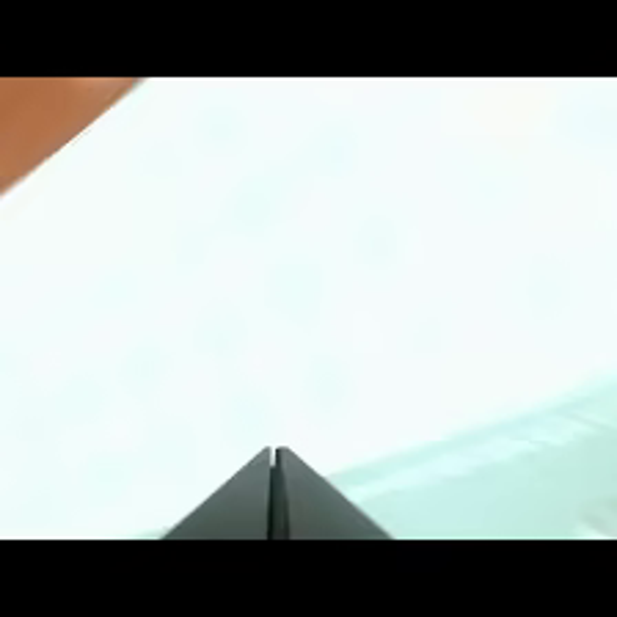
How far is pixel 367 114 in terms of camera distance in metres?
0.47

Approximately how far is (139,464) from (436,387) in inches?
10.59

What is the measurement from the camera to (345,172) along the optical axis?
1.570 feet

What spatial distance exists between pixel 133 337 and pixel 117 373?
0.120 ft

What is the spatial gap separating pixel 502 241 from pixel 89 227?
14.74 inches

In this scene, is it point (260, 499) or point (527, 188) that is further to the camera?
point (527, 188)

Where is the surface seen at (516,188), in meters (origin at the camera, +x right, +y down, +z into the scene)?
(0.164, -0.102, 0.418)

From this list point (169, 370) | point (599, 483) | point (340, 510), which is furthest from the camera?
point (169, 370)

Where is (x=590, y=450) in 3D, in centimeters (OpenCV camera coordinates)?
(19.6, 6.5, 38.4)

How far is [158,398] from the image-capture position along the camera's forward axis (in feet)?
1.80

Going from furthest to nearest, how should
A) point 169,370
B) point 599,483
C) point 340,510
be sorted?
point 169,370
point 599,483
point 340,510

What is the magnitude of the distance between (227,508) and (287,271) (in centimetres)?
36.6

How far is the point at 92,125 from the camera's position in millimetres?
608

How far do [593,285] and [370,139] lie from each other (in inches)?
7.40

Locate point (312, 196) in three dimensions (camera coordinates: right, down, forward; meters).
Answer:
(0.035, -0.113, 0.490)

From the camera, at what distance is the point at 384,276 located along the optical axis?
0.46 meters

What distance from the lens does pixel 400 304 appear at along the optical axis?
0.45m

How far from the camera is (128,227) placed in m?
0.58

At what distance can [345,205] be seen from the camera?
477mm

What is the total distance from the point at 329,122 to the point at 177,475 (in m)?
0.31

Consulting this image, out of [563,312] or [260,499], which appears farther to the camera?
[563,312]

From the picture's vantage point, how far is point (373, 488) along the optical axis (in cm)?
44.8
